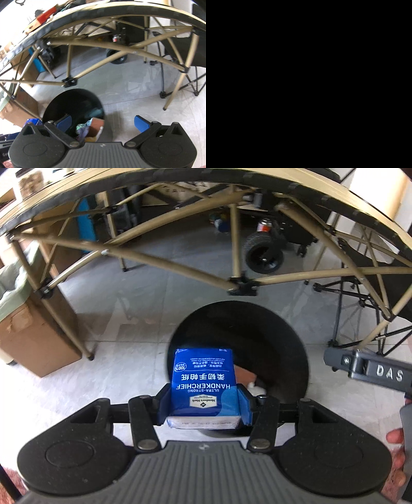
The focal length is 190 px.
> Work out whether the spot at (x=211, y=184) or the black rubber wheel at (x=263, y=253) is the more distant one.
The black rubber wheel at (x=263, y=253)
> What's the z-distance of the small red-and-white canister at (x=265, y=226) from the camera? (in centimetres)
74.9 centimeters
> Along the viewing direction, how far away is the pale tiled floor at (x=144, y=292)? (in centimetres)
69.8 centimeters
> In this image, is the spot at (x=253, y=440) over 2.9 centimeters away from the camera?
Yes
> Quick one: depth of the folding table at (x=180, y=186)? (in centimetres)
44.6 centimeters
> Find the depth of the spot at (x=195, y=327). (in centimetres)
33.4 centimeters
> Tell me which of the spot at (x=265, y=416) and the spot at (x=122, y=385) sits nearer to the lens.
The spot at (x=265, y=416)
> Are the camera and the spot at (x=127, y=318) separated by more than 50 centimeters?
Yes
